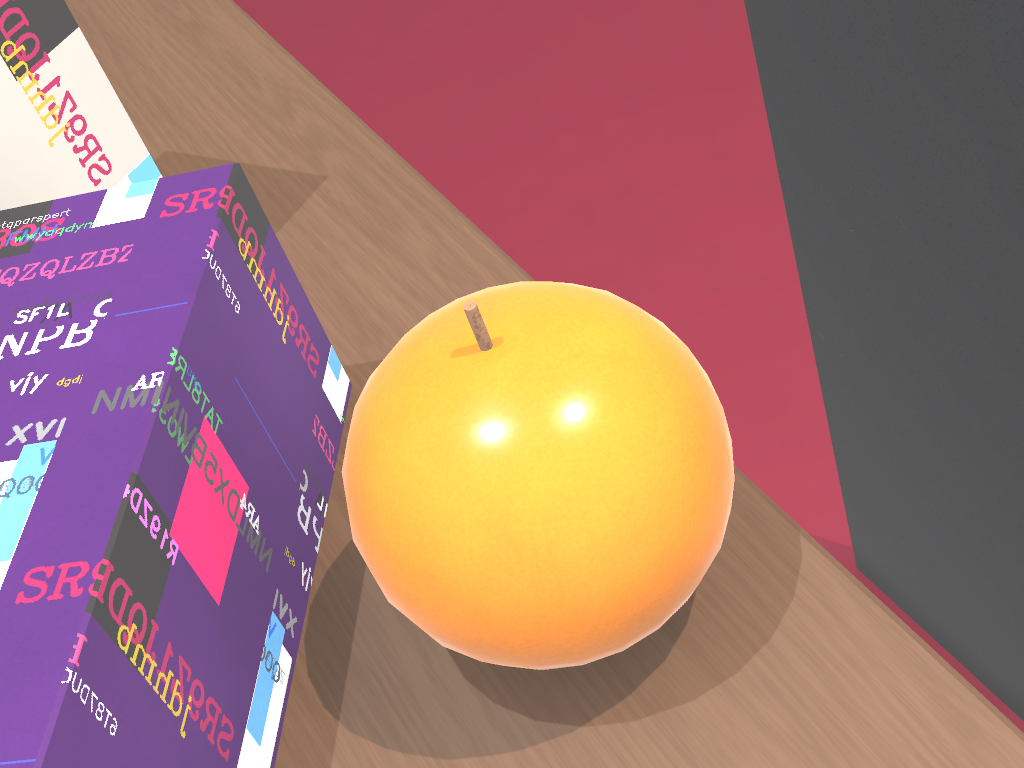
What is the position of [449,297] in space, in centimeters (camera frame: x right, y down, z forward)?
(-1.7, -2.3, 39.5)

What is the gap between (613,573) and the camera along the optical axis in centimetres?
25.9

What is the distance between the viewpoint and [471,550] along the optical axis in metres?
0.257

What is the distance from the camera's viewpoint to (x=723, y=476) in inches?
10.82

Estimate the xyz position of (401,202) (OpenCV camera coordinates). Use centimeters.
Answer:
(-3.2, -5.3, 43.3)

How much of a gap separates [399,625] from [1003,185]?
1.592 feet

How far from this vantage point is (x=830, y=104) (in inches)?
31.77

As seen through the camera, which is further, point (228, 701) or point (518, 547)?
point (228, 701)

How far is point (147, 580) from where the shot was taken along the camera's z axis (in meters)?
0.264

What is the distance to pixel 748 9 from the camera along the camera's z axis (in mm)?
830

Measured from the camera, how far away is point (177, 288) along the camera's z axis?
30.2 cm

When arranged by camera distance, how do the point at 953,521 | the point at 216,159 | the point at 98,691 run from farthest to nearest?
1. the point at 953,521
2. the point at 216,159
3. the point at 98,691

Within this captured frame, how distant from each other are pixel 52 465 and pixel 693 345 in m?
1.172

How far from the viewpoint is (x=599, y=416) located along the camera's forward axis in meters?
0.257

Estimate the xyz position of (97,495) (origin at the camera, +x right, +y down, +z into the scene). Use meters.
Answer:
(-0.074, 0.020, 0.264)

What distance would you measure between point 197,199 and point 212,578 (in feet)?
0.286

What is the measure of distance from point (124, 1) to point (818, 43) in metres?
0.375

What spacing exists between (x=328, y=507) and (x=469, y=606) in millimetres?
97

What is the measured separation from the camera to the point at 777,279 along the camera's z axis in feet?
4.745

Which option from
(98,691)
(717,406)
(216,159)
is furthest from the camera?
(216,159)

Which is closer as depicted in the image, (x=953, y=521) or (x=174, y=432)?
(x=174, y=432)

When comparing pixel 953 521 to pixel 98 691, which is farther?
pixel 953 521
